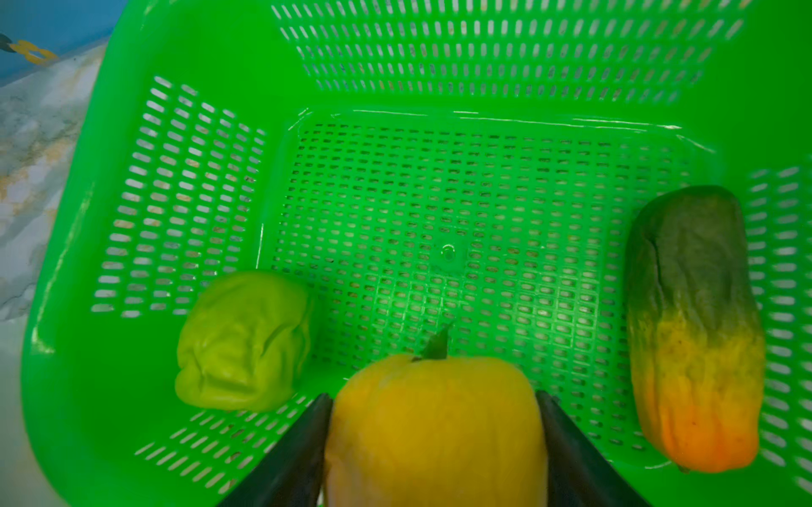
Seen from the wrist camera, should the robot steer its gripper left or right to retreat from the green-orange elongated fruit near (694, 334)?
left
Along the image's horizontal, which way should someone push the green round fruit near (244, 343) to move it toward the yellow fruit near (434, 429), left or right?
right
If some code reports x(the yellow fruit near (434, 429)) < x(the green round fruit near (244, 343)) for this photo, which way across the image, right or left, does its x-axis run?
left
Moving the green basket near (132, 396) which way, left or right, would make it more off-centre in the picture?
left
